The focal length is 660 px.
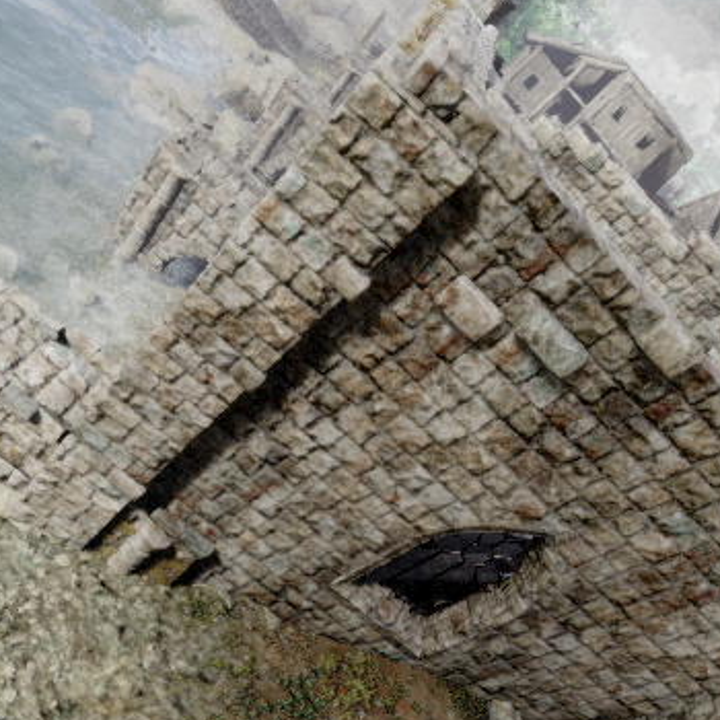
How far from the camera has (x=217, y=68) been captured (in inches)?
1340

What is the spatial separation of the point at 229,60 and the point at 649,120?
1008 inches

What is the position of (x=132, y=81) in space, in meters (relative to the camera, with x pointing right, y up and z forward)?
(-8.76, 10.31, 26.58)

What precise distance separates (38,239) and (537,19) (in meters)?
49.1

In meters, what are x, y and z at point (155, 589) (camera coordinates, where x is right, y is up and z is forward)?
(-3.42, -3.83, 10.28)

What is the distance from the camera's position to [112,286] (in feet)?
56.7

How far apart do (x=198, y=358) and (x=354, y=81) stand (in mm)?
28485

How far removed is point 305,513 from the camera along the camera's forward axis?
30.6ft

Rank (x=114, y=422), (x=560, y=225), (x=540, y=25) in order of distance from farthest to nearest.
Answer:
(x=540, y=25)
(x=114, y=422)
(x=560, y=225)

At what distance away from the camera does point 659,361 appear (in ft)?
23.7

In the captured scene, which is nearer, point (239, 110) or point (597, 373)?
point (597, 373)

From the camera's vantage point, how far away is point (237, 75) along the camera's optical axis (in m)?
31.1

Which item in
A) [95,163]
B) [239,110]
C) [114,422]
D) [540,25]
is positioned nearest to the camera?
[114,422]

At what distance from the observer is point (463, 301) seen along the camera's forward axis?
7373mm

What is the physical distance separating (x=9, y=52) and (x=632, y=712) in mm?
26599

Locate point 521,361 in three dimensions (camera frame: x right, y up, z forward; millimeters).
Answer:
(1785, -74, 7639)

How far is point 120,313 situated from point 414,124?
1208cm

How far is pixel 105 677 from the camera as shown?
870cm

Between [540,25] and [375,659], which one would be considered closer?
[375,659]

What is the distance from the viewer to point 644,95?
4375 centimetres

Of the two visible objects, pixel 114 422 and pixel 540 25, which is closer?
pixel 114 422

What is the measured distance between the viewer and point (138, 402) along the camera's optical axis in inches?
337

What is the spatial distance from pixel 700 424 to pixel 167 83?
2562 centimetres
